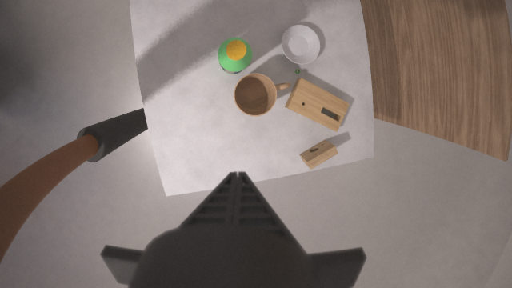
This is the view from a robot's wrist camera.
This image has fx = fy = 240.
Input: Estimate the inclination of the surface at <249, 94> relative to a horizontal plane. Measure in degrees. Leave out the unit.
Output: 0
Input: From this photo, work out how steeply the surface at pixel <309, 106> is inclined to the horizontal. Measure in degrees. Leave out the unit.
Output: 1
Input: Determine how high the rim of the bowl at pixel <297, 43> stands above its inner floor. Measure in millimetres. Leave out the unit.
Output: 21
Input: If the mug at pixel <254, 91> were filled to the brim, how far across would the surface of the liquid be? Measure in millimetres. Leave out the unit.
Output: 78
